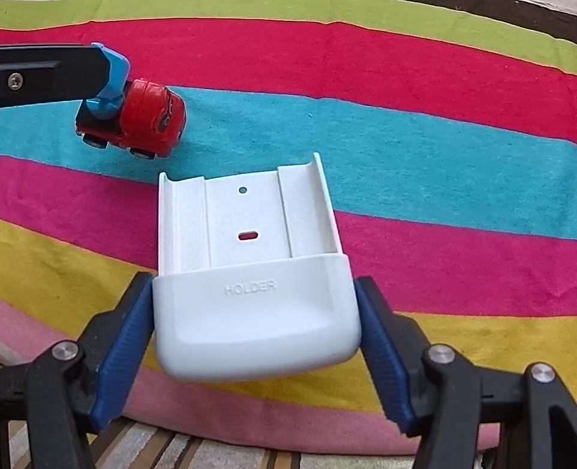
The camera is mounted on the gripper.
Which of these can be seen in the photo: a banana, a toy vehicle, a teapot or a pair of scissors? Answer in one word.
Vehicle
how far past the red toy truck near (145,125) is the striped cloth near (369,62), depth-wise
52 millimeters.
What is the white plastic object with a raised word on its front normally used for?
It is used to hold or store another item, such as a remote control.
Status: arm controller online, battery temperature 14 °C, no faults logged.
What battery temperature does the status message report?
14 °C
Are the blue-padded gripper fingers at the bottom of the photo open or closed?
Closed around an object
